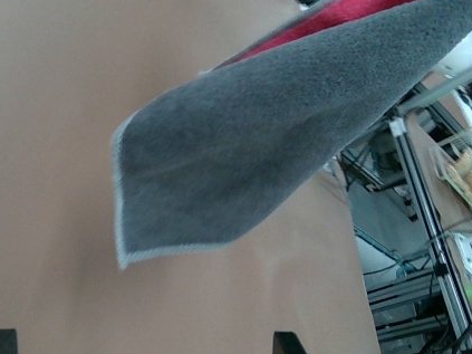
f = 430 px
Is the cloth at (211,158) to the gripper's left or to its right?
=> right
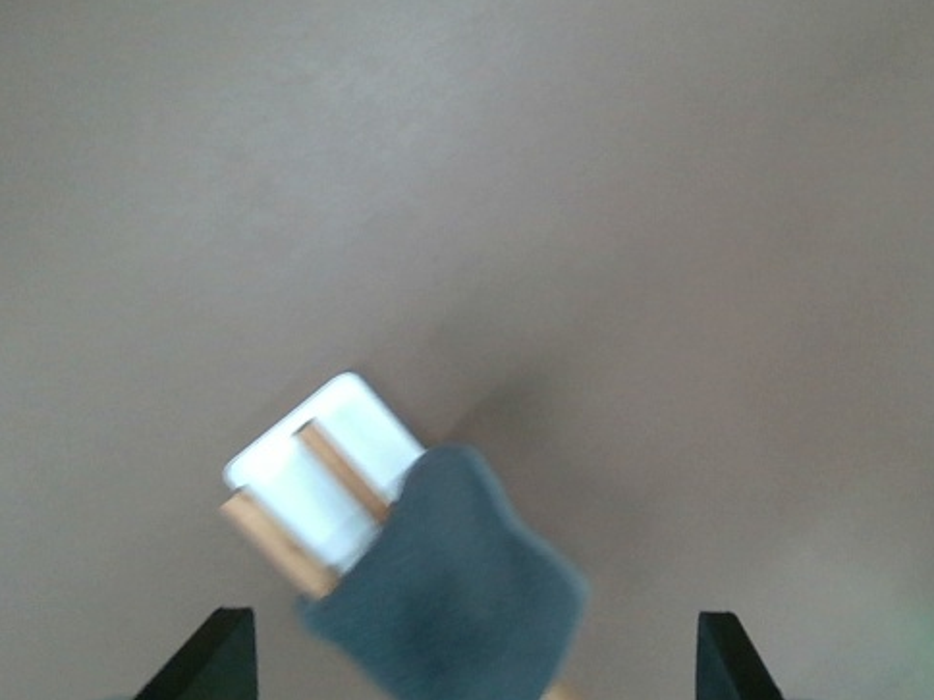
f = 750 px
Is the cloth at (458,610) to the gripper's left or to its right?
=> left
